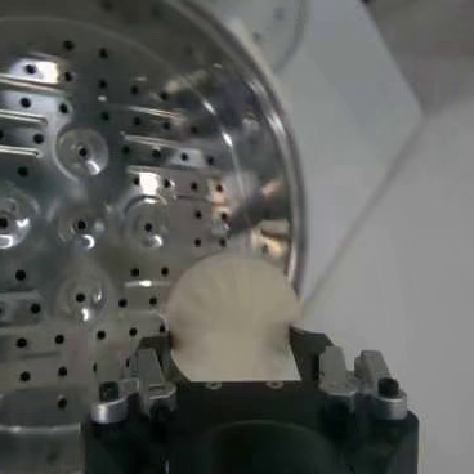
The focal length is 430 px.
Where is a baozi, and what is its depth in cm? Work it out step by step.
Location: (231, 318)
Edge pixels: (168, 316), (299, 316)
Apparent size = 299 - 168 = 131 px
Actual size ≈ 7.4 cm
Depth = focal length * actual size / apparent size = 430 * 7.4 / 131 = 24.3 cm
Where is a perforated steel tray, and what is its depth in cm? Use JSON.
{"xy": [30, 219], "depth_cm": 28.3}
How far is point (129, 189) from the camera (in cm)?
31.8
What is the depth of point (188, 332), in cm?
23.9
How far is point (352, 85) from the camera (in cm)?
64.2
